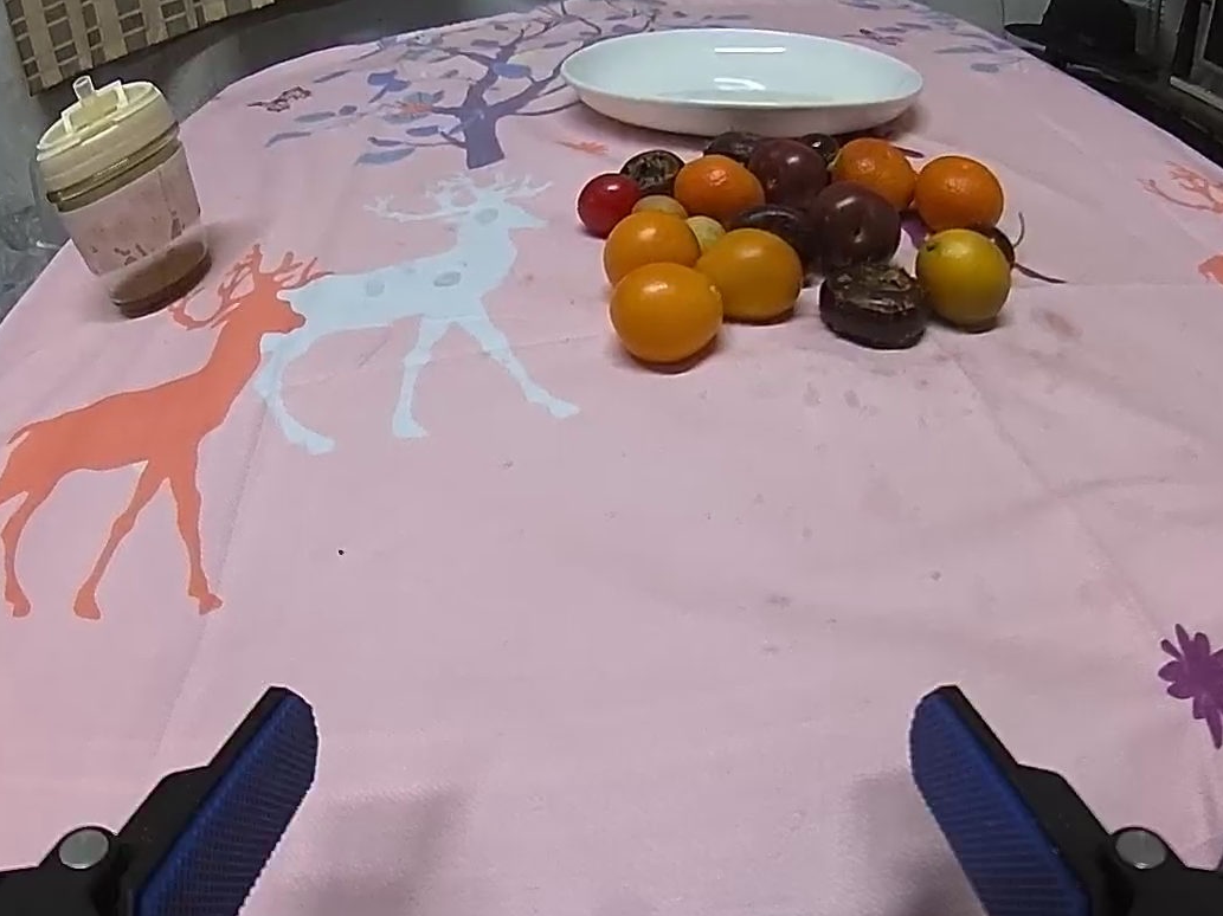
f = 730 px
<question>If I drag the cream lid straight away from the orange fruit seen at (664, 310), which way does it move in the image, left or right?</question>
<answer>Left.</answer>
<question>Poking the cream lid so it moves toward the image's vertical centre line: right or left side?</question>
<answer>Left.</answer>
